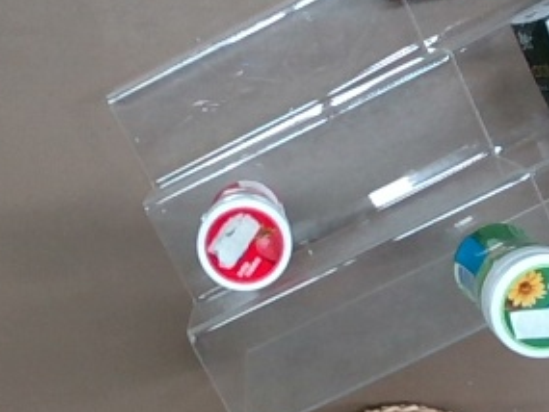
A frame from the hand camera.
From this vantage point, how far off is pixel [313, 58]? about 22 inches
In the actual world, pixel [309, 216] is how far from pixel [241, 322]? about 4 inches
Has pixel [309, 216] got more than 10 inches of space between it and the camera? yes
